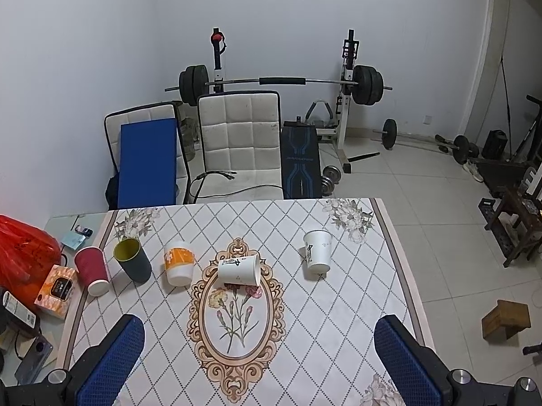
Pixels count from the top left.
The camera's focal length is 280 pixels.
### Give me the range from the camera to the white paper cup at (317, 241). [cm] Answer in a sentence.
The range from the camera to the white paper cup at (317, 241) is 64.9cm.

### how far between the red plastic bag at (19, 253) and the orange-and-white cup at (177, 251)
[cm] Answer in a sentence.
The straight-line distance between the red plastic bag at (19, 253) and the orange-and-white cup at (177, 251) is 47.3cm.

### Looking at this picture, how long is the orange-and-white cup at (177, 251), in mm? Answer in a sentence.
The estimated length of the orange-and-white cup at (177, 251) is 109mm.

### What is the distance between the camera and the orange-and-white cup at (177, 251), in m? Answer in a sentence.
Seen from the camera, the orange-and-white cup at (177, 251) lies at a depth of 0.629m.

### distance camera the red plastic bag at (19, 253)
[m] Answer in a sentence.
The red plastic bag at (19, 253) sits 0.553m from the camera.

